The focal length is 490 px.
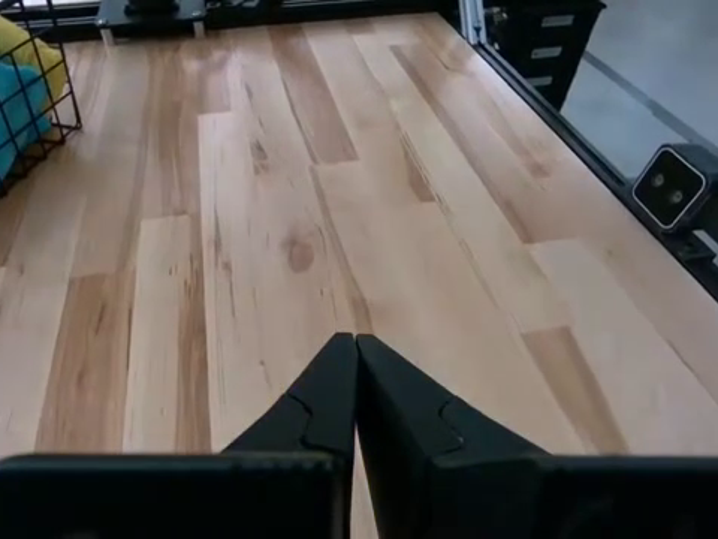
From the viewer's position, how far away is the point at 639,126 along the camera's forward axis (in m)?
2.240

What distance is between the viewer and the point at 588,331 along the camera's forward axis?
0.307m

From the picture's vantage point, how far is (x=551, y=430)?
0.855ft

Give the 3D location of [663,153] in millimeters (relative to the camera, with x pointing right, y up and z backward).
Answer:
(213, 81, -358)

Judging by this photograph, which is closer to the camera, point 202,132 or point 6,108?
point 6,108

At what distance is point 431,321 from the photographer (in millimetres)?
306

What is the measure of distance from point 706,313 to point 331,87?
38.1cm

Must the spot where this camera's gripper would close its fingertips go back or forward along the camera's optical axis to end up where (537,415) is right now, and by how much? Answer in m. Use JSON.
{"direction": "forward", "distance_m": 0.157}

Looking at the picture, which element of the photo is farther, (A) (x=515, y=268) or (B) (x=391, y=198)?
(B) (x=391, y=198)

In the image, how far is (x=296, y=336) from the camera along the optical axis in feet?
0.958

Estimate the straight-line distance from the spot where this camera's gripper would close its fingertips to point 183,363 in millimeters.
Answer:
197

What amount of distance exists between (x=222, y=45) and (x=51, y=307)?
16.21 inches

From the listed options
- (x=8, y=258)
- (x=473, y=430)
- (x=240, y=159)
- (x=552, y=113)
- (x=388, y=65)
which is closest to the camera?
(x=473, y=430)

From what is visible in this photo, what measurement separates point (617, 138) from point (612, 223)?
2.068m

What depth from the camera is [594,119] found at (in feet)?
7.478

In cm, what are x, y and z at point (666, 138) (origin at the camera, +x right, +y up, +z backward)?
(130.8, 55.9, -218.2)

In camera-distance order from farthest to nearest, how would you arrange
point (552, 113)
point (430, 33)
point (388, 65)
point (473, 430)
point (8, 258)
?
point (430, 33) → point (388, 65) → point (552, 113) → point (8, 258) → point (473, 430)

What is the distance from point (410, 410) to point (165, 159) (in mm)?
402

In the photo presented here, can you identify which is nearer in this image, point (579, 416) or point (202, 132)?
point (579, 416)

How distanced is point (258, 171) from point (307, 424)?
1.199ft

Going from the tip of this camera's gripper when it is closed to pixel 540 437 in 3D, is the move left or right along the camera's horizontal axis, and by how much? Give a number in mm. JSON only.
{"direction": "right", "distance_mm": 93}

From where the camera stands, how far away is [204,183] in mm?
391

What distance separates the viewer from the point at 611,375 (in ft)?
0.939

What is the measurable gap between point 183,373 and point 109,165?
23.0cm

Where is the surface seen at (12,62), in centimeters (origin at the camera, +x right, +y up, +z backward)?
(-27.0, 16.2, -35.4)

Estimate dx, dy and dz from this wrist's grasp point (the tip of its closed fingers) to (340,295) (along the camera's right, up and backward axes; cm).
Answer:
(-1.3, 0.3, -20.6)

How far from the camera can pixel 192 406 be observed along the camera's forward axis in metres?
0.256
